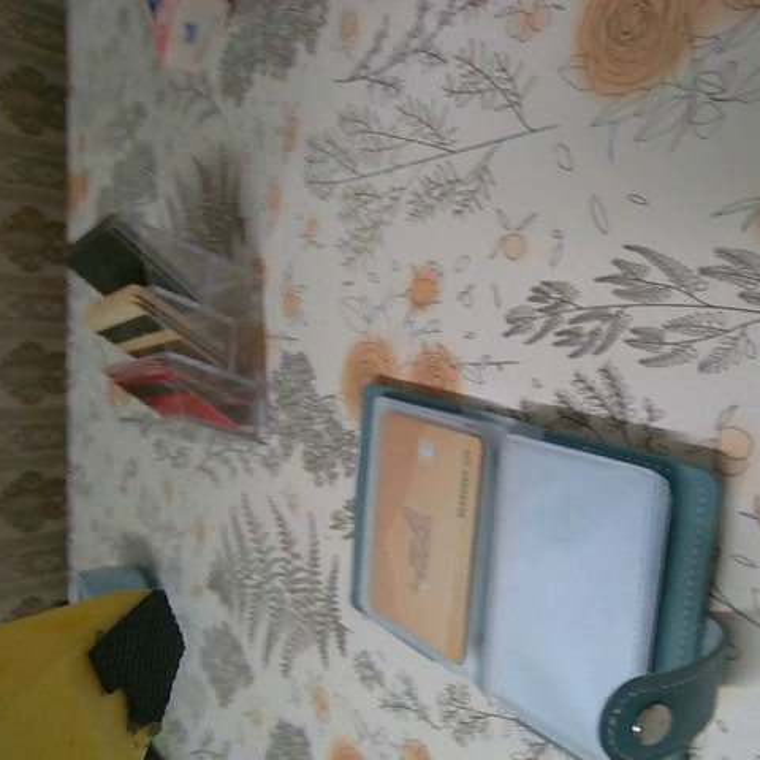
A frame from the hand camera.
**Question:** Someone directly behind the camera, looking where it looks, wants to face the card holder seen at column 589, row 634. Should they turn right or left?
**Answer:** right

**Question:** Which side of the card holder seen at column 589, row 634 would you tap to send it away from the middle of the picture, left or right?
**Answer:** left

